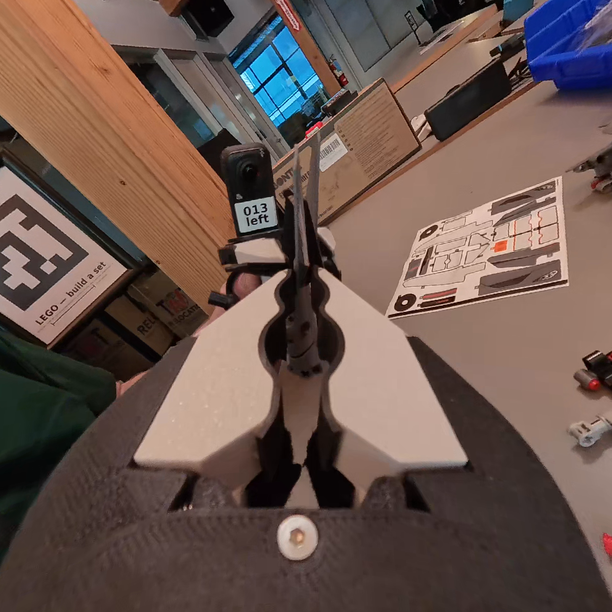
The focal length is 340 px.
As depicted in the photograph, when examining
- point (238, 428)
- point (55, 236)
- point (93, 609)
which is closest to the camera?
point (93, 609)

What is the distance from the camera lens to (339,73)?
15.030 feet

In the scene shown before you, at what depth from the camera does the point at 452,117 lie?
1.903 ft

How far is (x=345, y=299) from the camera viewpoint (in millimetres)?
110

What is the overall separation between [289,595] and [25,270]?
2.541ft

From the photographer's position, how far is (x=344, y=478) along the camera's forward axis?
23.2cm

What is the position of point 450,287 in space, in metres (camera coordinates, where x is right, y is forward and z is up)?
(0.133, 0.314, 0.017)

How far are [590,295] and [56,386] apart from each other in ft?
1.530

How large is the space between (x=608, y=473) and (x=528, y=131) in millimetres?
442

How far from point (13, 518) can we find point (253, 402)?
28.8 cm

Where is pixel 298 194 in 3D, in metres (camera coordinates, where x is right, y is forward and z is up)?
(-0.003, 0.134, 0.044)

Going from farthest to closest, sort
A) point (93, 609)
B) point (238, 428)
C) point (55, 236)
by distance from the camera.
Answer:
point (55, 236) > point (238, 428) > point (93, 609)

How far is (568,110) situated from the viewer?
41.4 cm

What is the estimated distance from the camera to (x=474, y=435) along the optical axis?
69 millimetres

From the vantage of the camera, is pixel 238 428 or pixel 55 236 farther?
pixel 55 236

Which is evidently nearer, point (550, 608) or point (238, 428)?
point (550, 608)

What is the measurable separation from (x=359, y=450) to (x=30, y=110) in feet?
2.555

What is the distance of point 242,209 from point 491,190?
28.6cm

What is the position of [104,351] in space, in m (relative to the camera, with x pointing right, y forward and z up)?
(-1.480, 2.474, -0.336)

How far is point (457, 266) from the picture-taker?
1.076 feet

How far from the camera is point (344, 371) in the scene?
8.4 cm

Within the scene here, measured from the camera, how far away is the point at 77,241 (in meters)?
0.651
